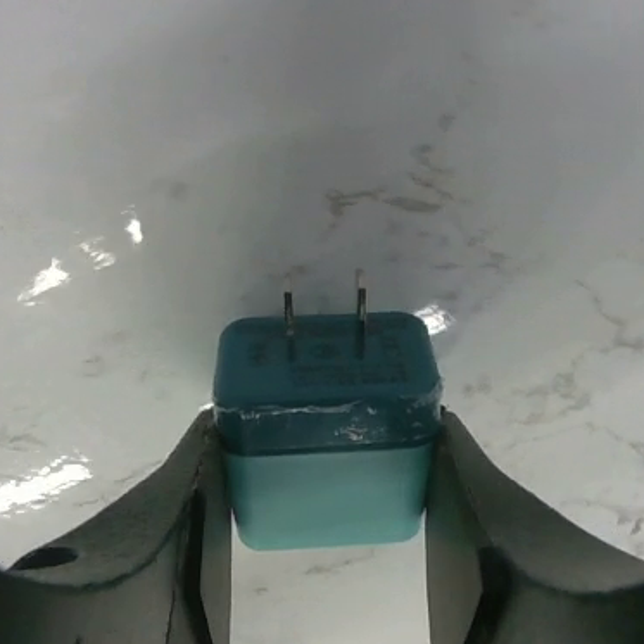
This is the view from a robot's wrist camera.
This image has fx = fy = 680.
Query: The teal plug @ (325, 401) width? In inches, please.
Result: 1.6 in.
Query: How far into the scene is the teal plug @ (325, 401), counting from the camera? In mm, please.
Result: 122 mm.
